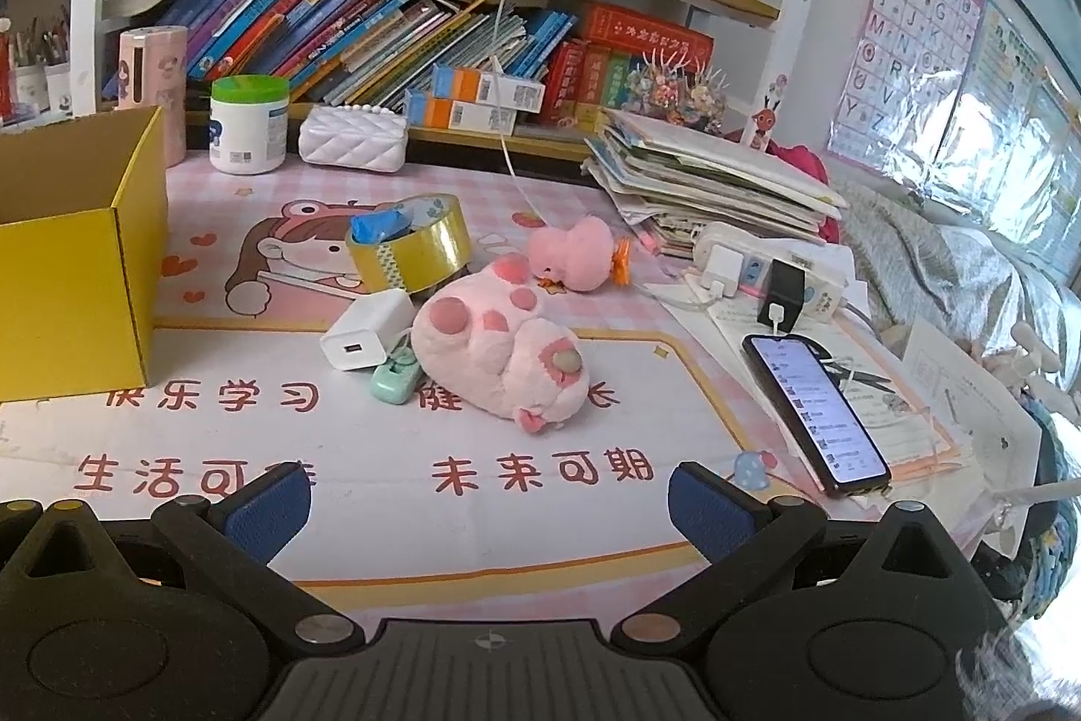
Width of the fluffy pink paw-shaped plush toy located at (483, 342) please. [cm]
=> Close to 7.2 centimetres.
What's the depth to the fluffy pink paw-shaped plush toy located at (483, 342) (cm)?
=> Roughly 30.5 centimetres from the viewpoint.
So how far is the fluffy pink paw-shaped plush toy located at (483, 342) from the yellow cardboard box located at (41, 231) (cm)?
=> Roughly 25.0 centimetres.
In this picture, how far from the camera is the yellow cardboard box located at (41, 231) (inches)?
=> 8.4 inches.
